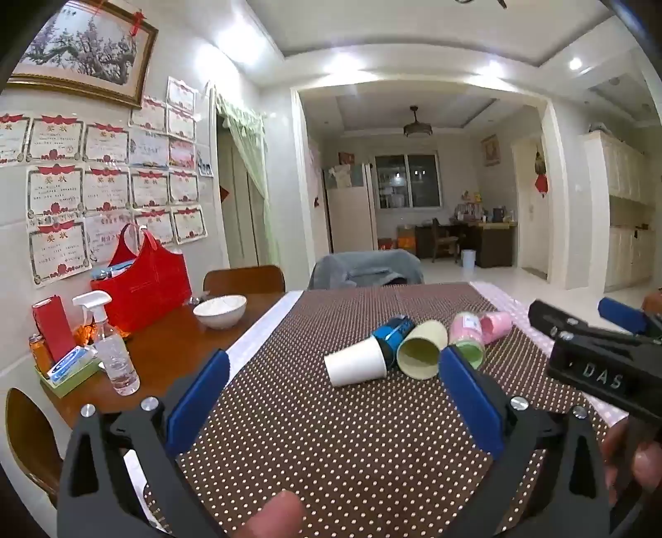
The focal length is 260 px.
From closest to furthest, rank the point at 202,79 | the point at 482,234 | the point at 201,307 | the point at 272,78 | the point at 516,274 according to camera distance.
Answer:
the point at 201,307 < the point at 202,79 < the point at 272,78 < the point at 516,274 < the point at 482,234

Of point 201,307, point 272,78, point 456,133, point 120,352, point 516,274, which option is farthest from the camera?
point 456,133

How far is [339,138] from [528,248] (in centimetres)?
407.7

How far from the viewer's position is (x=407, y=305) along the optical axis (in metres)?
0.700

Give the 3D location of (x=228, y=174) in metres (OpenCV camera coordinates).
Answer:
(-1.048, -1.037, 2.270)

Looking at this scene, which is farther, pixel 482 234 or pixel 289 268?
pixel 482 234

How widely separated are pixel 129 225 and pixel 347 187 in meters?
3.461

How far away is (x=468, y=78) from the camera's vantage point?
1848mm

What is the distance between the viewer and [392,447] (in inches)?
10.04

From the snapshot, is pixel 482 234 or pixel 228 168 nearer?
pixel 228 168

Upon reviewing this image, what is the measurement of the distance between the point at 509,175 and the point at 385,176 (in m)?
2.503

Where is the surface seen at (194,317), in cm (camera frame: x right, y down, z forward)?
(-46.6, 13.5, 76.4)

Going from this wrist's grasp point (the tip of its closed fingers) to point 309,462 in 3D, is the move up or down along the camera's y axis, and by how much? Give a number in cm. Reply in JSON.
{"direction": "down", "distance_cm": 18.4}

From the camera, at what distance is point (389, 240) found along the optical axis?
5.008 metres

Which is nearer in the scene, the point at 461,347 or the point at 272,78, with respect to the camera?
the point at 461,347

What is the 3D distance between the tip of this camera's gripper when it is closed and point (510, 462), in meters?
0.102

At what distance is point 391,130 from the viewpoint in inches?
171.17

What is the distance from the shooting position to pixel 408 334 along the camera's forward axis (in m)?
0.446

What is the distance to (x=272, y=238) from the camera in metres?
2.454

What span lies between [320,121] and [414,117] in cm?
169.7

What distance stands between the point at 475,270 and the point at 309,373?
3.807 meters

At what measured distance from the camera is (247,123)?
1.902 metres

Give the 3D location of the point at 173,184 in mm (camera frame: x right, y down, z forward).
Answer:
(-854, -500, 1113)

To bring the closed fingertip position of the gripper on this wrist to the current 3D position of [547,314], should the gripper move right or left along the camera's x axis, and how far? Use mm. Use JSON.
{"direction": "right", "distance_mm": 128}

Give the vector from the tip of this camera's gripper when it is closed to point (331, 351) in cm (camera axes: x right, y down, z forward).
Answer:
(-0.2, 11.6, 37.4)

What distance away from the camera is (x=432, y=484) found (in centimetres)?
18.9

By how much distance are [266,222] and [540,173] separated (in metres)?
3.869
